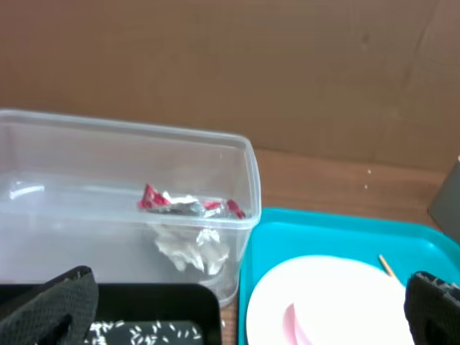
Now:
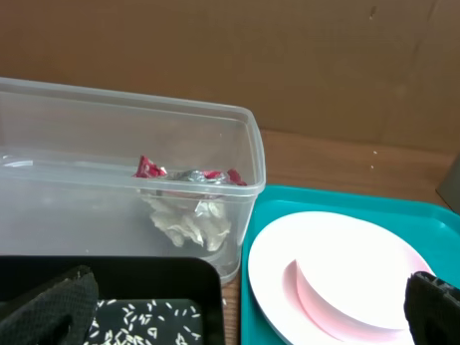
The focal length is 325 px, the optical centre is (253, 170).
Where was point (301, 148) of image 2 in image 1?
[297, 168]
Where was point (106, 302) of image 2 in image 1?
[114, 325]
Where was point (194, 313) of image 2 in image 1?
[196, 335]
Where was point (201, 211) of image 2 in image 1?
[202, 241]
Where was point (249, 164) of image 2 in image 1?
[246, 192]
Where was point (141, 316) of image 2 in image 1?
[147, 338]
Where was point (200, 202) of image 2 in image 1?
[201, 233]
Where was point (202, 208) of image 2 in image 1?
[203, 238]
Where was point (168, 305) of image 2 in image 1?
[172, 327]
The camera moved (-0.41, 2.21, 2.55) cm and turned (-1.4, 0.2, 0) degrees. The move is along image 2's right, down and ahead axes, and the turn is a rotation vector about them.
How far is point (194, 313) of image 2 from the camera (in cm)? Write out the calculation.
Match in image 1: (196, 335)
Lens distortion: small
Corrected for the turn = (196, 335) rotated by (1.4, -0.2, 0) degrees = (196, 325)
Parallax in y = 325 − 313 = 12 px
Pixels from centre = 325 − 170 = 155 px
Depth = (focal length × move down − pixels from centre × move ahead) / parallax = (325 × 2.21 − 155 × 2.55) / 12 = (718.25 − 395.25) / 12 = 323 / 12 = 26.9 cm
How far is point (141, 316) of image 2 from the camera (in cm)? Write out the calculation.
Match in image 1: (147, 338)
Lens distortion: small
Corrected for the turn = (147, 338) rotated by (1.4, -0.2, 0) degrees = (147, 328)
Parallax in y = 328 − 316 = 12 px
Pixels from centre = 328 − 170 = 158 px
Depth = (focal length × move down − pixels from centre × move ahead) / parallax = (325 × 2.21 − 158 × 2.55) / 12 = (718.25 − 402.9) / 12 = 315.35 / 12 = 26.3 cm
